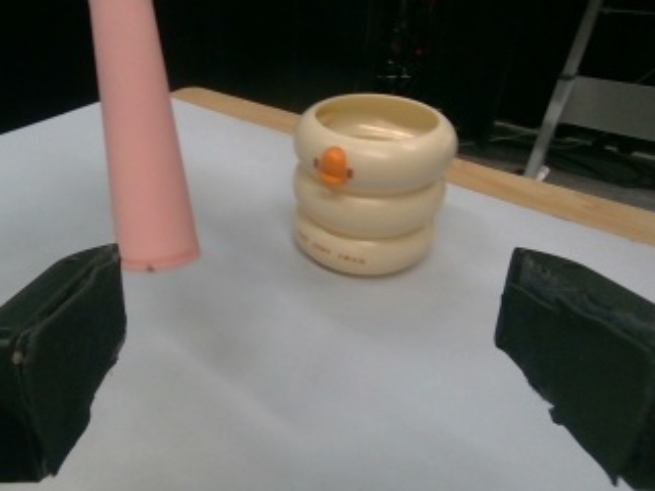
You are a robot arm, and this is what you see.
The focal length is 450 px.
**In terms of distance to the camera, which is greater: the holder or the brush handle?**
the holder

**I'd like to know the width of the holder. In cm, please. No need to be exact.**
10 cm

